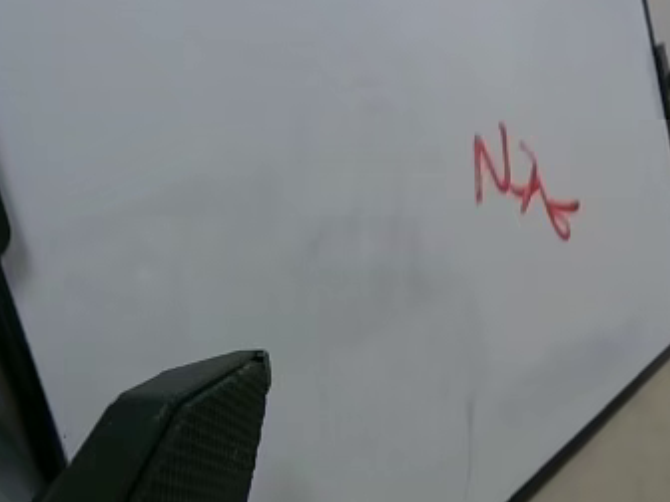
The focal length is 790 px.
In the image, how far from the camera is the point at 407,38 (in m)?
0.19

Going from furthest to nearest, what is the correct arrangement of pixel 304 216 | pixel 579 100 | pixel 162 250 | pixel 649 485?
pixel 579 100 → pixel 649 485 → pixel 304 216 → pixel 162 250

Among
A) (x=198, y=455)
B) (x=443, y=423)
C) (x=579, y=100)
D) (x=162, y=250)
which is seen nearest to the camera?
(x=198, y=455)

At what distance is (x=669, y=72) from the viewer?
327mm

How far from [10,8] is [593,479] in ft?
0.58

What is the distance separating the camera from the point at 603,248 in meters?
0.25

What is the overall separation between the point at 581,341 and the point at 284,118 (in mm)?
124

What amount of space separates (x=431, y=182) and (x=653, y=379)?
137 millimetres

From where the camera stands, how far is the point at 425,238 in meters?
0.18

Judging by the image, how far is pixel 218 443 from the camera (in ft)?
0.29

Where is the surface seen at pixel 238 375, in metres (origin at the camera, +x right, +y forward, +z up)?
(-0.011, 0.095, -0.015)

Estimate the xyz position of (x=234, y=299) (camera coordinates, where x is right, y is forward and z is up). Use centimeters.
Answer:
(-1.7, 13.9, -0.9)

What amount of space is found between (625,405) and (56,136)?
0.649 ft

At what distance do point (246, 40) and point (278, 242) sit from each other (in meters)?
0.04

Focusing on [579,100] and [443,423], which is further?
[579,100]

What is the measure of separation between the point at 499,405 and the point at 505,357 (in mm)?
13

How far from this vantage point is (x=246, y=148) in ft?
0.48

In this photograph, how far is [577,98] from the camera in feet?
0.83

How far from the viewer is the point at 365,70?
175 millimetres

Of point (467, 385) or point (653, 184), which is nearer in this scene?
point (467, 385)

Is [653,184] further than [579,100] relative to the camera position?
Yes

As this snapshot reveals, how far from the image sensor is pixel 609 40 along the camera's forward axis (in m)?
0.28

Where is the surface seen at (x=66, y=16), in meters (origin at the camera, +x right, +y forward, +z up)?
(-0.039, 0.126, 0.035)
